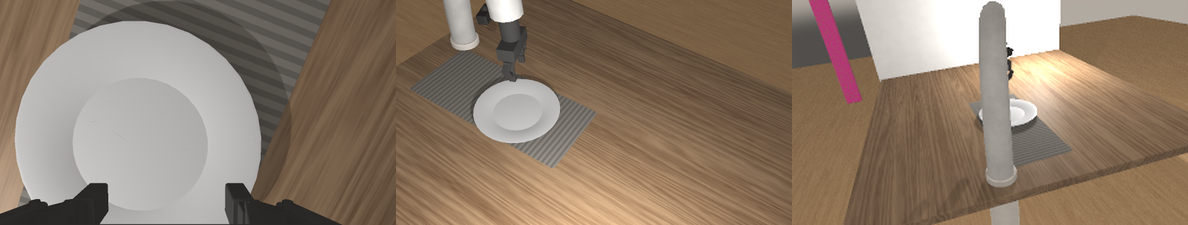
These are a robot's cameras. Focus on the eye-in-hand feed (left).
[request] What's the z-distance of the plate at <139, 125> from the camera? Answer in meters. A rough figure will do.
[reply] 0.26 meters
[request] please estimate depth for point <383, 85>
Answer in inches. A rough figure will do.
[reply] 11 inches
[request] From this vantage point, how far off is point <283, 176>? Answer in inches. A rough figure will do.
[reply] 11 inches
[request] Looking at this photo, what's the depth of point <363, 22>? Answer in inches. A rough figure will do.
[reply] 10 inches
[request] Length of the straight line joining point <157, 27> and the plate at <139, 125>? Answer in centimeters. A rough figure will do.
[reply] 9 centimeters
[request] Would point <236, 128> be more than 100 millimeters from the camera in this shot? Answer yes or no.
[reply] yes
